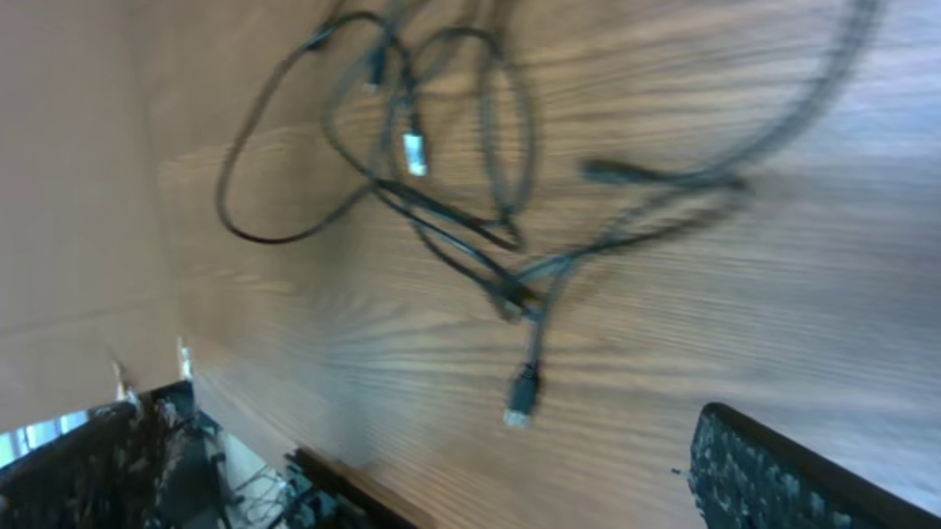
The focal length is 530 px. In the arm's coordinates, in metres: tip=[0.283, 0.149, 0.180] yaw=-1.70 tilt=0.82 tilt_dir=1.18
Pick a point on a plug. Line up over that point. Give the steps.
Plug: at (528, 381)
Spot straight below the gripper: (763, 243)
Error right in the image ≈ -0.119 m
Error up in the image ≈ -0.112 m
Image right, in the arm's axes = (cos(yaw), sin(yaw)) = (cos(-1.70), sin(-1.70)) = (-0.129, -0.992)
Image up, in the arm's axes = (-sin(yaw), cos(yaw)) = (0.992, -0.129)
Move = error right × image right + error up × image up = -0.119 × (-0.129, -0.992) + (-0.112) × (0.992, -0.129) = (-0.096, 0.132) m
Goal = tip + move = (0.283, 0.149) + (-0.096, 0.132) = (0.187, 0.281) m
Distance to move = √((-0.096)² + 0.132²) = 0.163 m
Lined up before the move (within 0.02 m)? 0.163 ≥ 0.02, so no
